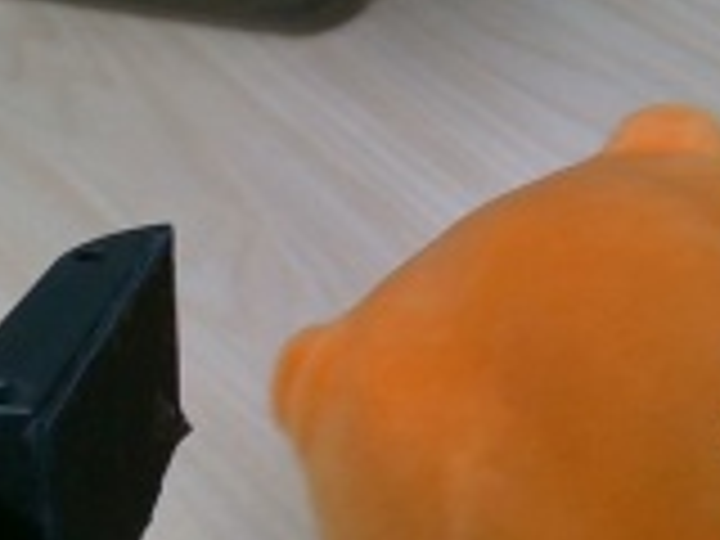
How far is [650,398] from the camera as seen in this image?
14.8cm

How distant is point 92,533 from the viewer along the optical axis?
0.078m

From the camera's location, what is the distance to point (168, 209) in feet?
0.993

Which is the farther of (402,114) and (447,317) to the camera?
(402,114)

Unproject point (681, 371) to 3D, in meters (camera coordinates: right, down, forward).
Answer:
(0.049, 0.015, 0.148)

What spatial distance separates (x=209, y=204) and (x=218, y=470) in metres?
0.088

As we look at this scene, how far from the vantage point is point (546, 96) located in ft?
1.023

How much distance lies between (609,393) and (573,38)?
204mm

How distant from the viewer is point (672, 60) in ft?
1.030

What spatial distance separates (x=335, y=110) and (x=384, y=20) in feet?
0.152

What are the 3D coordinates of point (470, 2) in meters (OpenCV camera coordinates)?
(0.039, -0.095, 0.343)

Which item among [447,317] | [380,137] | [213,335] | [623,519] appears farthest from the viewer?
[380,137]

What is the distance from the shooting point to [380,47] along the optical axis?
33.5cm

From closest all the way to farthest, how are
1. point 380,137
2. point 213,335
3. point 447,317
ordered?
point 447,317 < point 213,335 < point 380,137

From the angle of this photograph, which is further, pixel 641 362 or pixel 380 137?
pixel 380 137

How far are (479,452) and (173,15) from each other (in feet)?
0.836

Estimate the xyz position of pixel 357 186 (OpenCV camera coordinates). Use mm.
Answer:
(0, -26, 298)

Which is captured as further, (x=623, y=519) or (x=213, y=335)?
(x=213, y=335)

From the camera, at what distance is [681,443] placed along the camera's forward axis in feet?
0.471

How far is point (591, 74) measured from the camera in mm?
315

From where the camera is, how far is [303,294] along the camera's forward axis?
0.910 feet

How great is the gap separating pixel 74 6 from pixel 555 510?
0.295 meters
